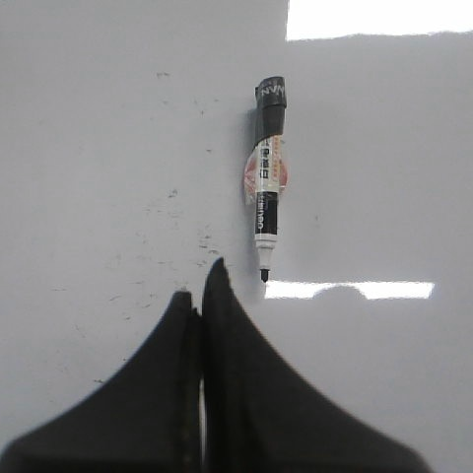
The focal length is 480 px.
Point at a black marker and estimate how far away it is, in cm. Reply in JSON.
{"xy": [269, 93], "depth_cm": 33.3}
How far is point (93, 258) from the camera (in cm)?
34.7
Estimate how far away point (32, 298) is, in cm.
34.3
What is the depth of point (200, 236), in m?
0.34
